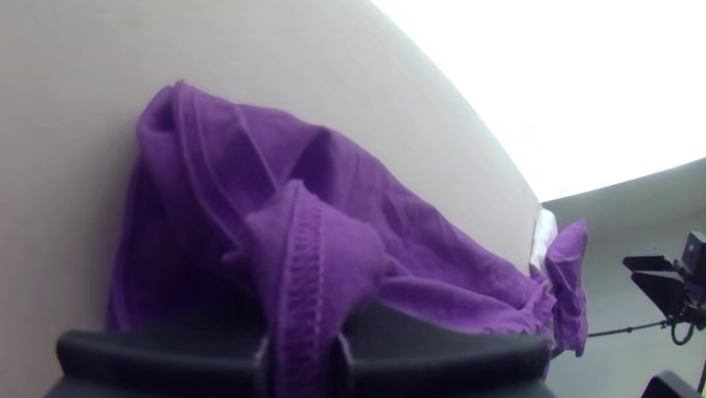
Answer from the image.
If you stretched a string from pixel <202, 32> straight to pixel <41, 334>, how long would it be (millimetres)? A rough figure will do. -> 169mm
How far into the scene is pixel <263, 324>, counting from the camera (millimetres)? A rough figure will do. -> 65mm
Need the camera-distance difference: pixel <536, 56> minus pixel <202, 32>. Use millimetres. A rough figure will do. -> 378mm
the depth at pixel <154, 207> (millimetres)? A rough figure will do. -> 115mm
